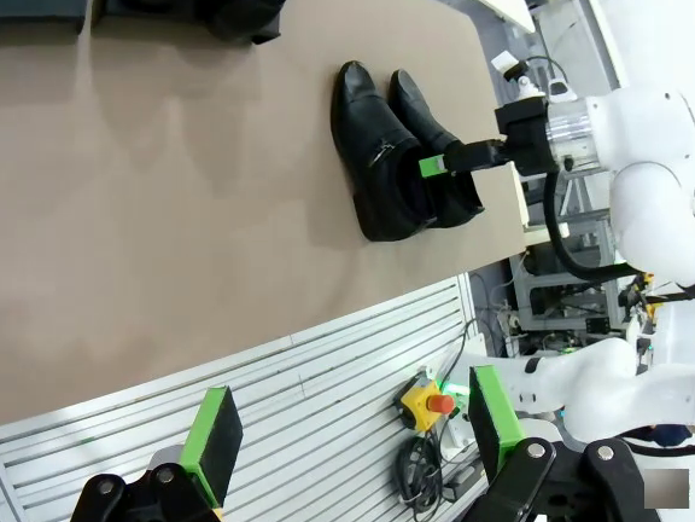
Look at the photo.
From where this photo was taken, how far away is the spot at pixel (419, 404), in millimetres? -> 798 mm
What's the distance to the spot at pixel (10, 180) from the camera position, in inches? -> 12.7 in
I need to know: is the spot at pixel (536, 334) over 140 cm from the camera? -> yep
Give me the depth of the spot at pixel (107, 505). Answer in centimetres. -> 8.3 cm
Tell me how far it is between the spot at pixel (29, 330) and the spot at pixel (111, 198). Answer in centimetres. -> 15.3 cm
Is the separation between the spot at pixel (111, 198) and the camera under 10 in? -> nope
